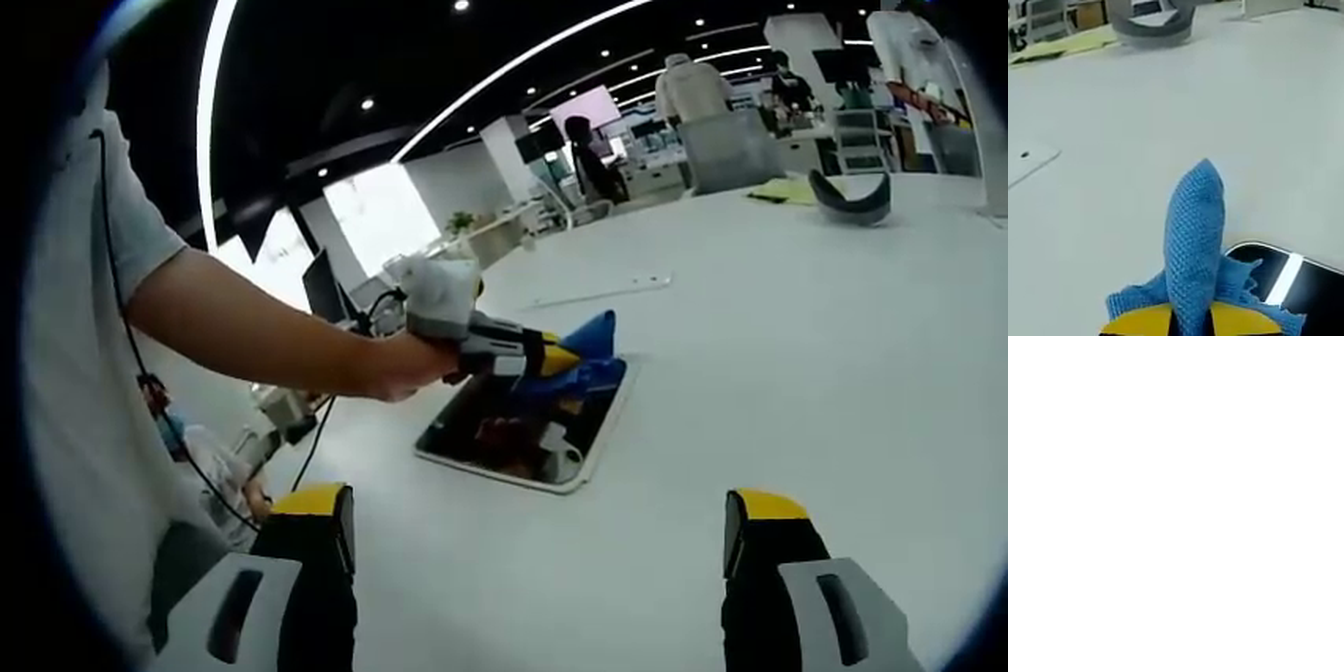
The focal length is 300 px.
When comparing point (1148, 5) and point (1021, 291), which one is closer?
point (1021, 291)

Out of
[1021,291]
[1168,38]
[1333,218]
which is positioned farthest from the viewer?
[1168,38]

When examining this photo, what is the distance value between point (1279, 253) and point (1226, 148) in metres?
0.114

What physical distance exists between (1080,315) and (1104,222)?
6.6cm

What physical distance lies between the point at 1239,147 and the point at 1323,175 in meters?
0.074

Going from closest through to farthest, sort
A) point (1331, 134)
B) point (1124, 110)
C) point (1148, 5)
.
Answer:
point (1331, 134) → point (1124, 110) → point (1148, 5)

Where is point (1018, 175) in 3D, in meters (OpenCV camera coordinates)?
(-0.138, 0.006, 0.236)

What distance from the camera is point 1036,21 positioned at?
7.556 ft

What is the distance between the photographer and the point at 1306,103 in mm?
309

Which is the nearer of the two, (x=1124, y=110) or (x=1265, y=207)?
(x=1265, y=207)

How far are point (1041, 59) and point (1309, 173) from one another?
615 millimetres

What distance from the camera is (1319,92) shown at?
0.335 m

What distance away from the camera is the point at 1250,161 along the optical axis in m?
0.228

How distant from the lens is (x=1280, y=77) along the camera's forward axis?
0.384 m

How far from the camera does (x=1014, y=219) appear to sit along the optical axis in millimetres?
191

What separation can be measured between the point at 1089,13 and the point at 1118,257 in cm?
458.7

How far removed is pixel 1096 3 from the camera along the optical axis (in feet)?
12.750

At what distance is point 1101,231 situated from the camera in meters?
0.180

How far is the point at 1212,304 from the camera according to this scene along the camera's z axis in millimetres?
104

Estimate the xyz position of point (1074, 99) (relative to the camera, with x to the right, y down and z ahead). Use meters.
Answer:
(-0.131, -0.089, 0.364)

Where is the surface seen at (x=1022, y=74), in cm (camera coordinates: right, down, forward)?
(-30.9, -19.0, 52.5)

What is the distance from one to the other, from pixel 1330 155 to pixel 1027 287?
0.243 m

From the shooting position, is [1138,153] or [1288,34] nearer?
[1138,153]
